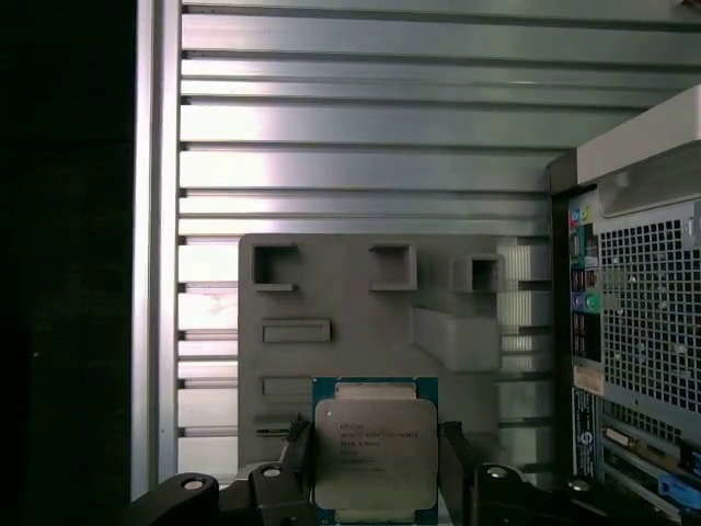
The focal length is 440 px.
distance to the cpu at [377, 460] minus distance to the surface at [624, 510]	5.0 centimetres
lens-to-grey tray at [351, 296] distance	36.1 centimetres
farthest of the surface at [337, 432] and the surface at [43, 140]	The surface at [43, 140]
